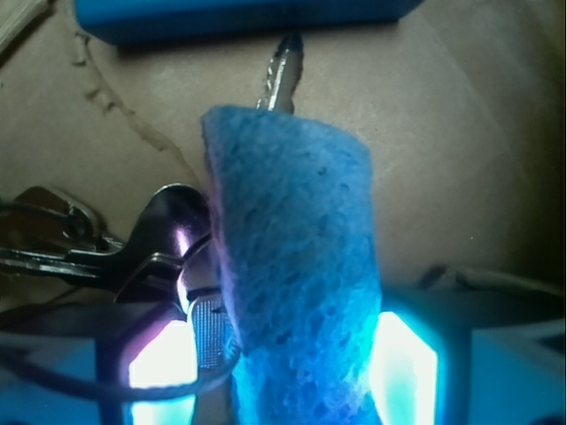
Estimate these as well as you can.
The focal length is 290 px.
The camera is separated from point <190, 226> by 61mm.
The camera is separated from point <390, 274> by 66mm.
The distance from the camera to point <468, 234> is 65mm.
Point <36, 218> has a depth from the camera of 61mm.
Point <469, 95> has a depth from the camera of 61mm.
